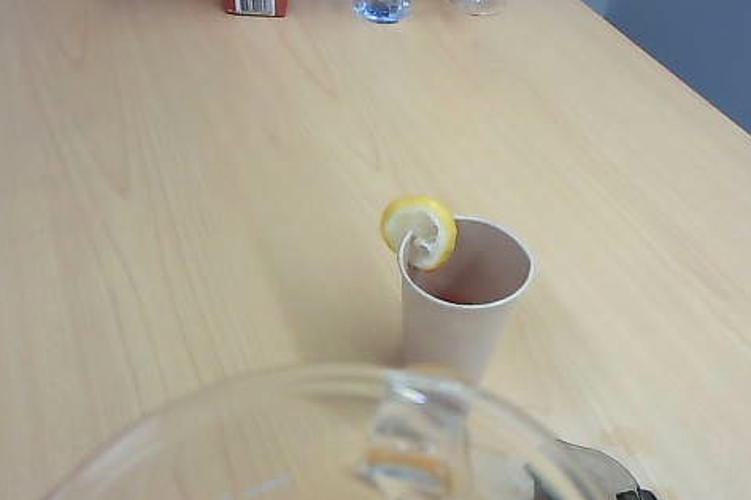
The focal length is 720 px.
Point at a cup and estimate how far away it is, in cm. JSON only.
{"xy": [453, 313], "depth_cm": 37.4}
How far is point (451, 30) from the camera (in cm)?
80.1
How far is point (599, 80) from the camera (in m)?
0.764
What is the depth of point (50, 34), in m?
0.683
